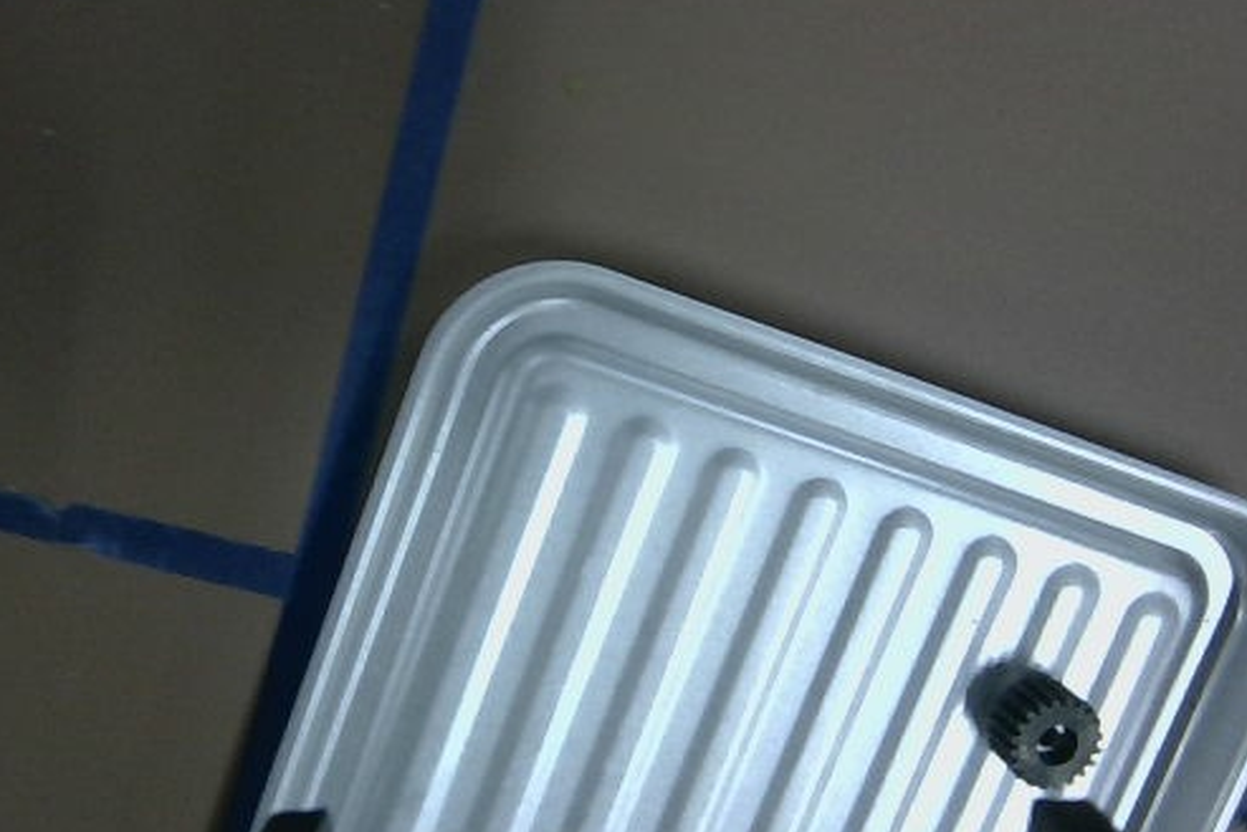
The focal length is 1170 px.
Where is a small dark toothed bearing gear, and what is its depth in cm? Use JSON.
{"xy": [1033, 721], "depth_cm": 24.4}
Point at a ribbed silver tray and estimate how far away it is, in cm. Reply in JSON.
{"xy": [641, 752], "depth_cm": 25.2}
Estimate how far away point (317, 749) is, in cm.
24.4
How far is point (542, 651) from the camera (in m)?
0.247
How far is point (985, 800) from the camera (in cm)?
26.0
